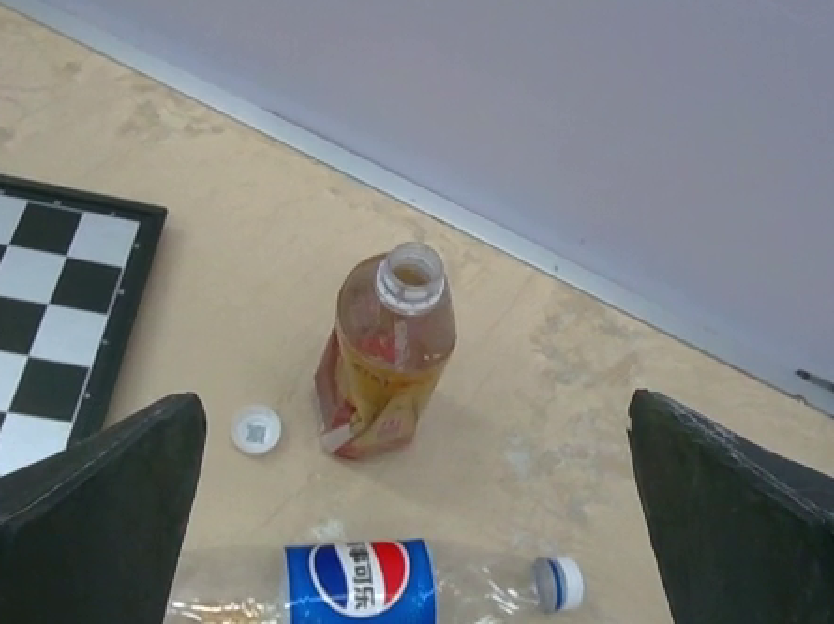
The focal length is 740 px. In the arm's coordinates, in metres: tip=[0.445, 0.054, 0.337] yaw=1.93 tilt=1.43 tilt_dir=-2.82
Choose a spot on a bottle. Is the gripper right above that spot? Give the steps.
Bottle: pixel (250, 609)
Going straight down, the gripper lands at: (300, 622)
Error right in the image: about -0.024 m
Error up in the image: about 0.015 m
Image right, in the arm's axes = (cos(yaw), sin(yaw)) = (cos(1.93), sin(1.93)) = (-0.352, 0.936)
Image up, in the arm's axes = (-sin(yaw), cos(yaw)) = (-0.936, -0.352)
Move = error right * image right + error up * image up = -0.024 * (-0.352, 0.936) + 0.015 * (-0.936, -0.352) = (-0.006, -0.028) m
Target = tip + move = (0.445, 0.054) + (-0.006, -0.028) = (0.439, 0.026) m
Length of the move = sqrt((-0.006)^2 + (-0.028)^2) = 0.029 m
Lined up (within 0.02 m)? 0.029 >= 0.02, so no
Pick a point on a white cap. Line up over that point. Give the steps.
White cap: pixel (559, 576)
Going straight down, the gripper lands at: (300, 622)
Error right in the image: about 0.147 m
Error up in the image: about 0.032 m
Image right, in the arm's axes = (cos(yaw), sin(yaw)) = (cos(1.93), sin(1.93)) = (-0.352, 0.936)
Image up, in the arm's axes = (-sin(yaw), cos(yaw)) = (-0.936, -0.352)
Move = error right * image right + error up * image up = 0.147 * (-0.352, 0.936) + 0.032 * (-0.936, -0.352) = (-0.082, 0.126) m
Target = tip + move = (0.445, 0.054) + (-0.082, 0.126) = (0.363, 0.180) m
Length of the move = sqrt((-0.082)^2 + 0.126^2) = 0.150 m
Already lined up (within 0.02 m)? 0.150 >= 0.02, so no
